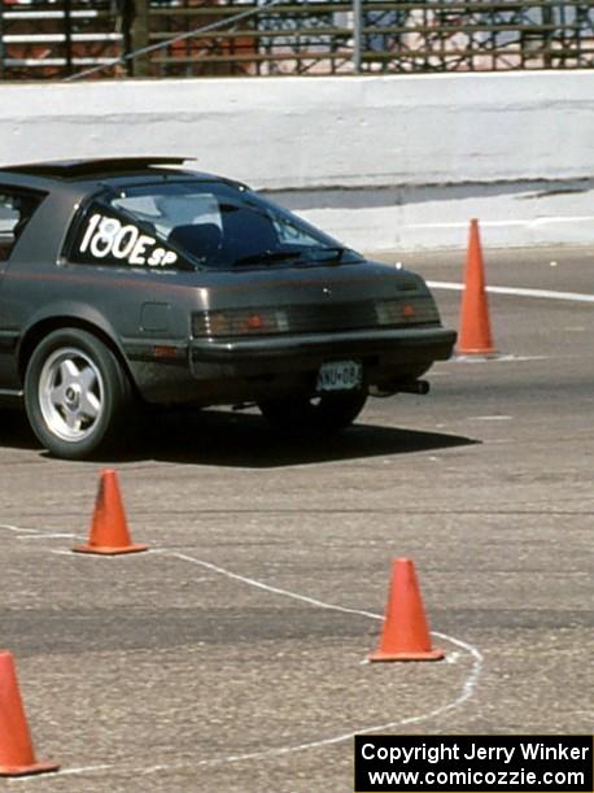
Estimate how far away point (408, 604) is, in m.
14.566
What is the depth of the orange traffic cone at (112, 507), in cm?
1832.3
